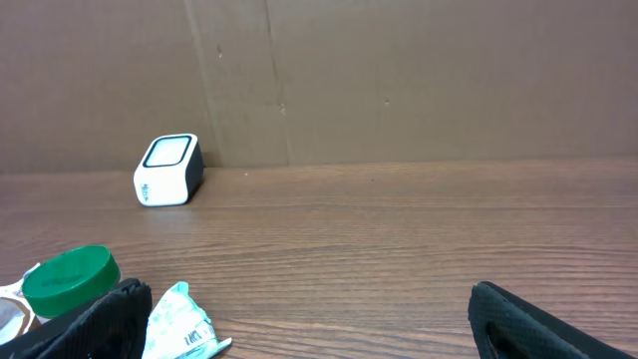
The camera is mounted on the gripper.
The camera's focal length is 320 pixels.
If x-coordinates increased from the right edge toward the left edge, would the soft white-and-green Kleenex tissue pack have a higher x-coordinate than the green-lidded jar?
A. yes
B. no
B. no
Which side of the green-lidded jar, left or right as the camera sees it, would you poke so that it slides farther from the soft white-and-green Kleenex tissue pack?
A. left
B. right
B. right
